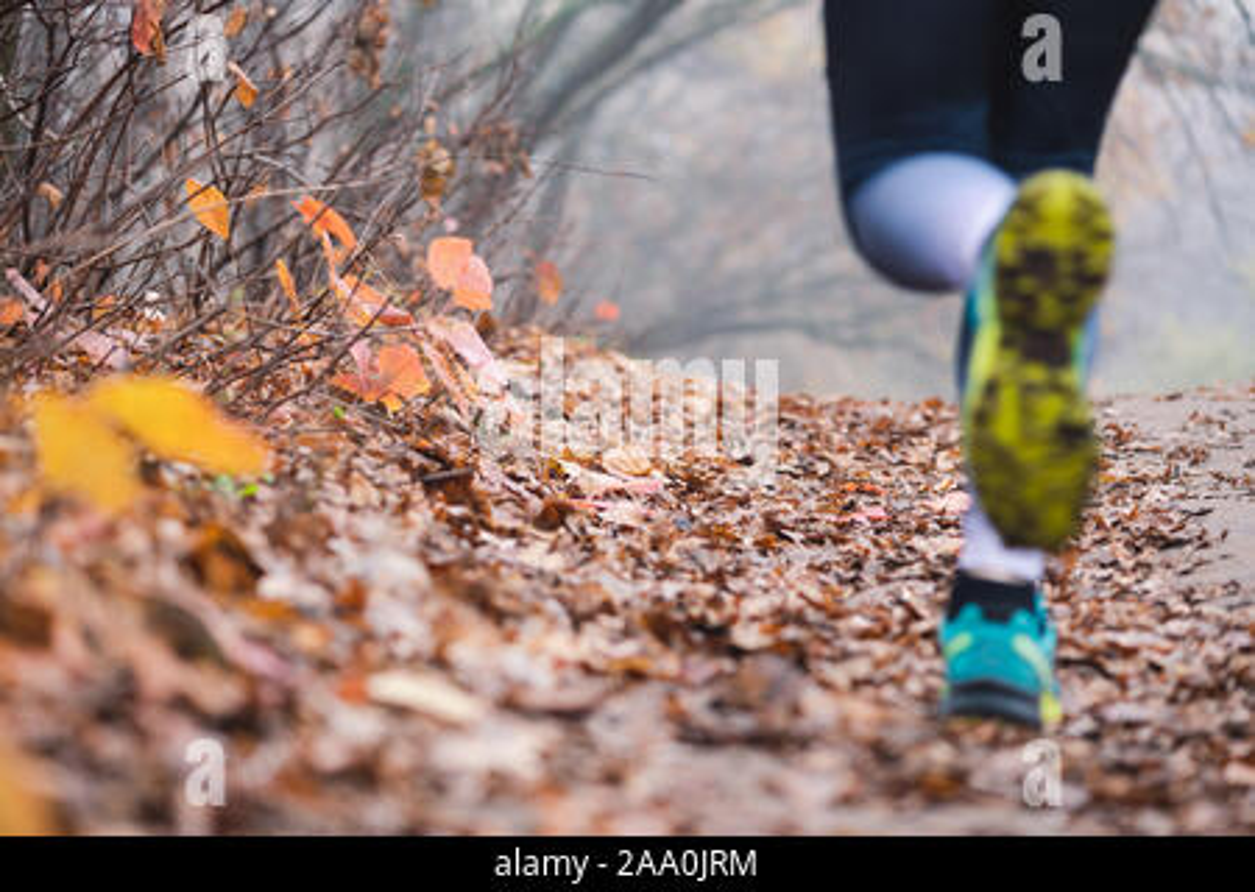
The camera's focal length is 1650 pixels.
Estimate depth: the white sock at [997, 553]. Approx. 134.0cm
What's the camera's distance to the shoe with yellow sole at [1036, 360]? Approx. 116.8cm
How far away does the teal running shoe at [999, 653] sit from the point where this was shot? Approx. 127.8cm
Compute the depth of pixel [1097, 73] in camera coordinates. Approx. 144.3cm
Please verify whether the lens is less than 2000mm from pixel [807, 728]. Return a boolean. True
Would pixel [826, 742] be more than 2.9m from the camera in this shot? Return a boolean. False
